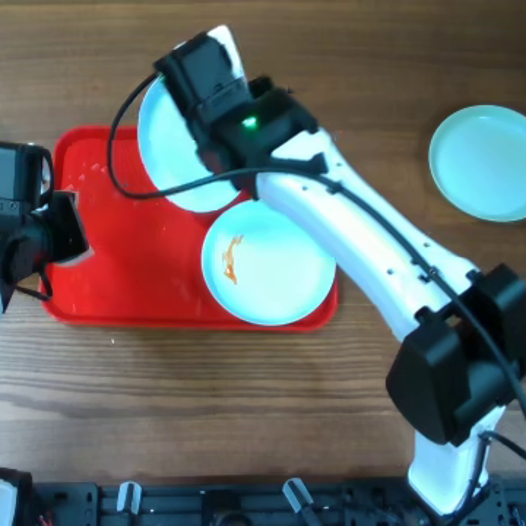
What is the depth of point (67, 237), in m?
0.718
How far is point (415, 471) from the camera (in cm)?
66.1
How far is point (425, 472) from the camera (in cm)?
63.9
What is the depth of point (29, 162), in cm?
61.2
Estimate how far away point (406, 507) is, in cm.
70.6
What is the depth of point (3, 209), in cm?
59.4
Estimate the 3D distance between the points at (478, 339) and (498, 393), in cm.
4.2
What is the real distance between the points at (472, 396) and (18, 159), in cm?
42.1
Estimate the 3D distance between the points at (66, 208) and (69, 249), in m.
0.044
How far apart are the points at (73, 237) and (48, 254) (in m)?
0.039
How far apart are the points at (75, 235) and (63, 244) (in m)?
0.016
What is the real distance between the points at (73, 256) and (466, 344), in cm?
40.6
